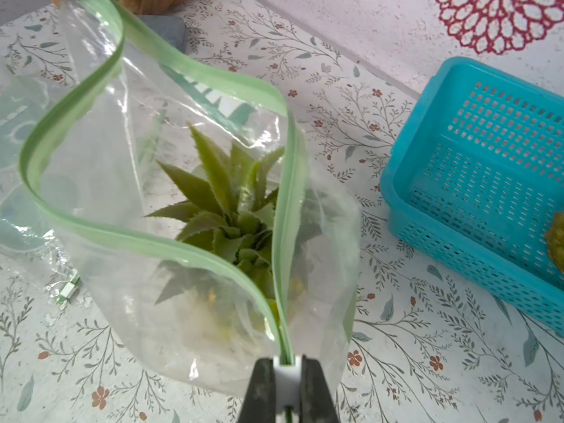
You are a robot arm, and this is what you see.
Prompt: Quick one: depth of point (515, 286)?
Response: 31.4 centimetres or so.

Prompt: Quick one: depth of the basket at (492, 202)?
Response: 43.3 centimetres or so.

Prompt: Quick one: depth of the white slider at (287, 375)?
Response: 8.8 centimetres or so.

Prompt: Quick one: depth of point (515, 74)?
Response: 44.4 centimetres or so.

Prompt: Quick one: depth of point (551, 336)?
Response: 35.4 centimetres or so.

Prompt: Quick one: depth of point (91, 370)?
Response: 32.9 centimetres or so.

